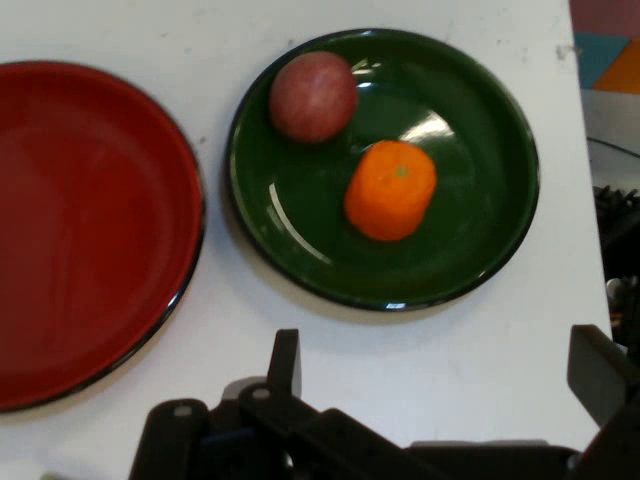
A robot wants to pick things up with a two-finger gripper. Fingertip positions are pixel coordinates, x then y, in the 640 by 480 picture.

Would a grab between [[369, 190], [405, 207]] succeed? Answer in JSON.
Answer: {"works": false, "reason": "too_narrow"}

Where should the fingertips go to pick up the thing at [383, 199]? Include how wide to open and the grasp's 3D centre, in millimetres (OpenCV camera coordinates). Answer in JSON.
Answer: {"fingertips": [[338, 177], [439, 214]], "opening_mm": 77, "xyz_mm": [49, -31, 435]}

